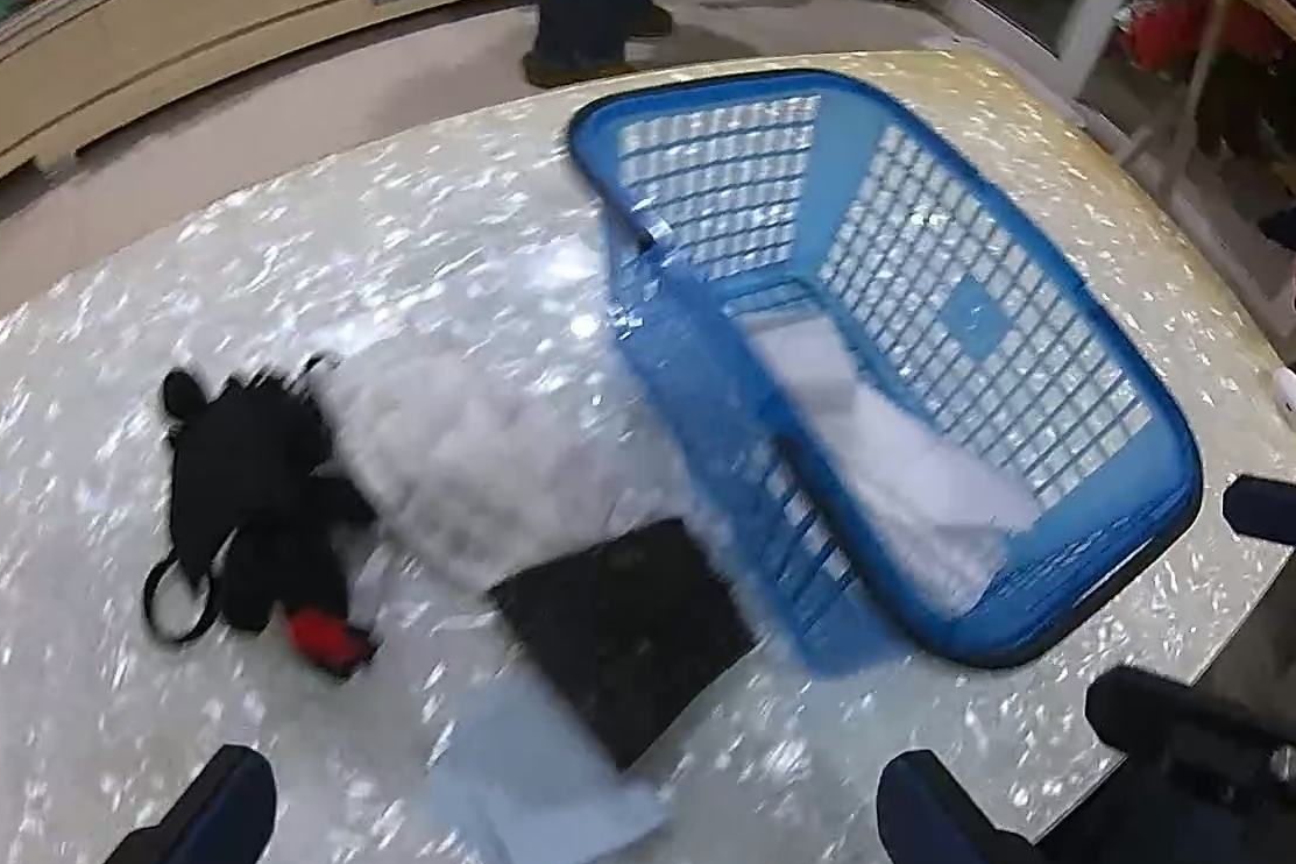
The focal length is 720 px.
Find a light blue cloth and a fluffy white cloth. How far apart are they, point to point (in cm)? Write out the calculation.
Light blue cloth: pixel (547, 797), depth ~ 28.7 cm
Fluffy white cloth: pixel (468, 459), depth ~ 32.2 cm
Offset in the image plane ~ 14.9 cm
Depth offset = 32.2 - 28.7 = 3.5 cm
Straight-line distance = sqrt(offset in the image plane**2 + depth offset**2) = sqrt(14.9**2 + 3.5**2) = 15.3 cm
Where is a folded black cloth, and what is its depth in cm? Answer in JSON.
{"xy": [629, 636], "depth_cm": 29.8}
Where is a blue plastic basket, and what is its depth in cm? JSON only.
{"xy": [1131, 412], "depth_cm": 23.3}
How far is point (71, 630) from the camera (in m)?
0.312
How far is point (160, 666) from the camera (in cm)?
30.7
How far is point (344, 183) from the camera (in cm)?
44.3
